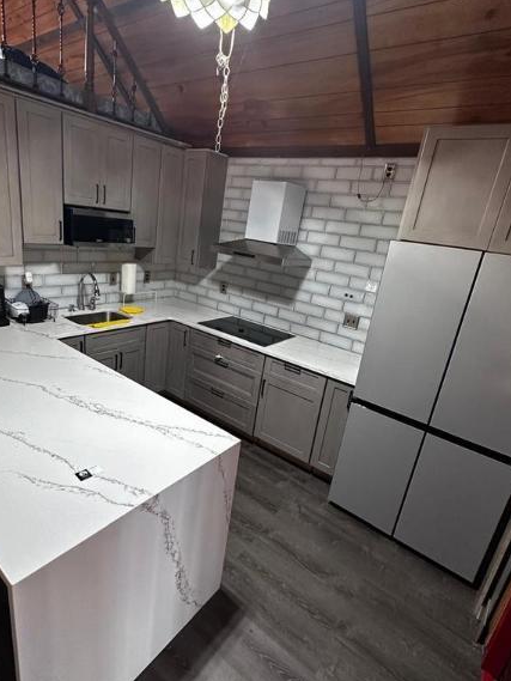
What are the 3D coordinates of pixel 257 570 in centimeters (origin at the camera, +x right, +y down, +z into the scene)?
(0, 127, 203)

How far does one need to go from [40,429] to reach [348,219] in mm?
2585

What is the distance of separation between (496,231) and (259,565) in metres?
2.15

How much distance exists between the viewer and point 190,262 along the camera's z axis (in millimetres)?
3598

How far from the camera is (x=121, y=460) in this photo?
130cm

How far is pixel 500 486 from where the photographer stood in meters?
2.00

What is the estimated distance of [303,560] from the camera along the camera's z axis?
7.00 ft

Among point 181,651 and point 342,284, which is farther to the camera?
point 342,284

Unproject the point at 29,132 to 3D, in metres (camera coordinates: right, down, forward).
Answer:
(-1.51, -1.38, 2.33)

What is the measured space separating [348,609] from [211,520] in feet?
3.20

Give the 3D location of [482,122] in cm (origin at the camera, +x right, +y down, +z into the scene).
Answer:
(133, -128, 225)

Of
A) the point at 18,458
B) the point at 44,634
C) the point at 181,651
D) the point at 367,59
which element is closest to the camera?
the point at 44,634

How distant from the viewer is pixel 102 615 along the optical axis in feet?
3.76

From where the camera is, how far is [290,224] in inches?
120

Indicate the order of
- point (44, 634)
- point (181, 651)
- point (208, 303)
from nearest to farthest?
point (44, 634)
point (181, 651)
point (208, 303)

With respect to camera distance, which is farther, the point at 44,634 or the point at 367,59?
the point at 367,59

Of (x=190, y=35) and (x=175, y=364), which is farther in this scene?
(x=175, y=364)

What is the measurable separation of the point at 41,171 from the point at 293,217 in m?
1.91

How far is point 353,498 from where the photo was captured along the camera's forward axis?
249 cm

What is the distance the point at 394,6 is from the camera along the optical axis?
186 centimetres

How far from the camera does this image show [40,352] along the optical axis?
2.10 m

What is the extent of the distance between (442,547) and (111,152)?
3.55 m

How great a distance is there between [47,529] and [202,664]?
1083 millimetres
